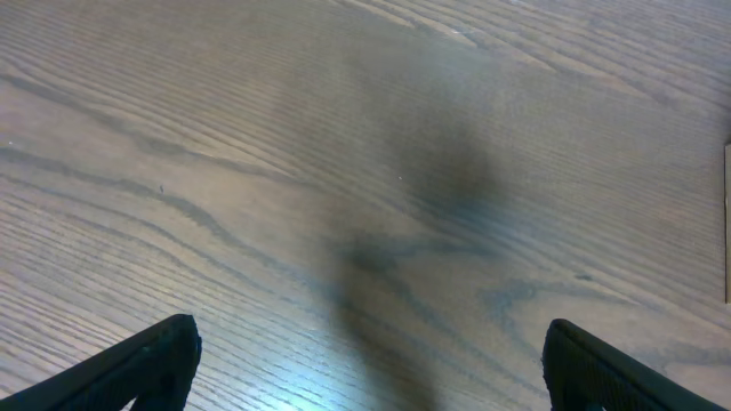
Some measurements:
the spot at pixel 120,280 vs the spot at pixel 561,122 nearer ... the spot at pixel 120,280
front-most of the spot at pixel 393,215, the spot at pixel 175,359 ... the spot at pixel 175,359
d(the spot at pixel 14,126, the spot at pixel 393,215) ... 0.33 m
the spot at pixel 14,126 depth value ... 0.31 m
the spot at pixel 435,62 camera distance ... 0.33 m
the spot at pixel 688,225 camera depth ... 0.28 m
line length the spot at pixel 120,280 to the spot at pixel 175,359 ... 0.23 m
